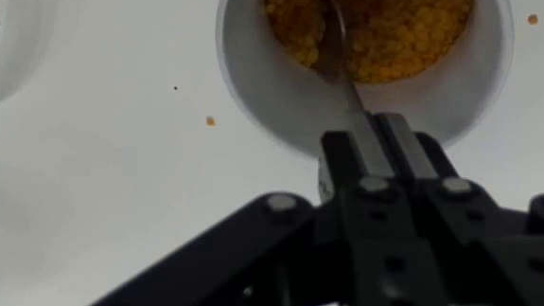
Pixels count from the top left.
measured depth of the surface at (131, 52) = 33.1 centimeters
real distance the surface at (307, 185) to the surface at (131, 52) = 11.1 centimeters
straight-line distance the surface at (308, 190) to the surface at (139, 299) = 26.3 centimeters
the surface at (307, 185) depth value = 35.7 centimeters
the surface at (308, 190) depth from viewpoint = 35.8 centimeters
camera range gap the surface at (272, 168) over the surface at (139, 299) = 25.7 centimeters
